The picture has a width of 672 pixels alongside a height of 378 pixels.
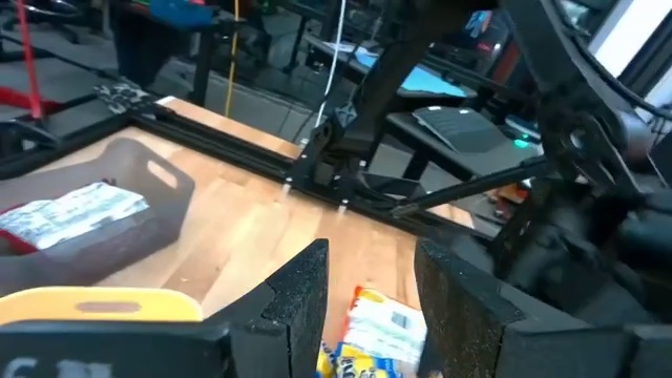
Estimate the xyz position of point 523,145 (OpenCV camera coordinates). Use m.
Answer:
(0.657, -0.169, 1.205)

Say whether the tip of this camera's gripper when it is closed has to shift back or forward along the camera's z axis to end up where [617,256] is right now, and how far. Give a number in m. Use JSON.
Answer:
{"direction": "forward", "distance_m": 0.131}

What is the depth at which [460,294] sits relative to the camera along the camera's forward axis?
0.242ft

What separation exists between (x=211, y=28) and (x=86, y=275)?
1852 millimetres

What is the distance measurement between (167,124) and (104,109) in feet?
6.393

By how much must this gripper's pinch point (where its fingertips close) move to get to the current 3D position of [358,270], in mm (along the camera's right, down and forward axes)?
(19, 98, 405)

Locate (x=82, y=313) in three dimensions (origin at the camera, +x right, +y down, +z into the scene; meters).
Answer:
(-0.209, 0.098, 0.273)

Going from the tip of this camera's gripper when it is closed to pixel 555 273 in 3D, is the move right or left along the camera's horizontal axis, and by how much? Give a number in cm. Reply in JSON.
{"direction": "right", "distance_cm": 15.5}

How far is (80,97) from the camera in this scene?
218.5cm

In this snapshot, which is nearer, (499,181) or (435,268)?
(435,268)

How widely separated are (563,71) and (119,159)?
1.698 feet

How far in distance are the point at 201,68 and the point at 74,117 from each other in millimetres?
789

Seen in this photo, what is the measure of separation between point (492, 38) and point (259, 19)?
2.638 metres

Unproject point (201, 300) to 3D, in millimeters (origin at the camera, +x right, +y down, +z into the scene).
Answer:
(-157, 123, 384)

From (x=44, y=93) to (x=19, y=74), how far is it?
0.873 ft

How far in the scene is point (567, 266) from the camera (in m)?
0.255

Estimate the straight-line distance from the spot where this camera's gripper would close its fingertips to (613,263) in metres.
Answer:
0.228

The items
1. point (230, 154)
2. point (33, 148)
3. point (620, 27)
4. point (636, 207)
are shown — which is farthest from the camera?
point (620, 27)

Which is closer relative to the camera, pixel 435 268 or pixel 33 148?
pixel 435 268

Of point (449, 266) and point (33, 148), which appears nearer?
point (449, 266)

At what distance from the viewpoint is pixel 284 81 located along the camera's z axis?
3.539 meters

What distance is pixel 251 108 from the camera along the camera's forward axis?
301.2 centimetres

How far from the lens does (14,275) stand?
0.894 ft

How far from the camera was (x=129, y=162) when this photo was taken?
1.496 feet

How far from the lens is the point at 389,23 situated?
1.541 ft

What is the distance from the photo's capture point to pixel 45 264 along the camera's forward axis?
28.9cm

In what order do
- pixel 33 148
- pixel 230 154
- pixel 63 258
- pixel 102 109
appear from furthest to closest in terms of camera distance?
1. pixel 102 109
2. pixel 230 154
3. pixel 33 148
4. pixel 63 258
